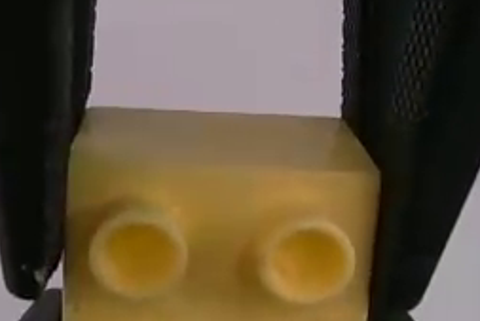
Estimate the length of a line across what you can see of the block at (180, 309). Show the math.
True span ≈ 3.2 cm
Endpoints: (63, 304), (364, 319)
Span in pixels = sqrt((364 - 63)^2 + (319 - 304)^2) = 301 px
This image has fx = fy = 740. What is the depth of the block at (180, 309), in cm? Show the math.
Distance from the camera = focal length * true span / span in pixels = 740 * 3.2 / 301 = 7.9 cm
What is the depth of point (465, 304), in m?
0.319
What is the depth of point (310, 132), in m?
0.085
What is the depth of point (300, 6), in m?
0.395
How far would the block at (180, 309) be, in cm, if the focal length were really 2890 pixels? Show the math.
Distance from the camera = focal length * true span / span in pixels = 2890 * 3.2 / 301 = 30.7 cm
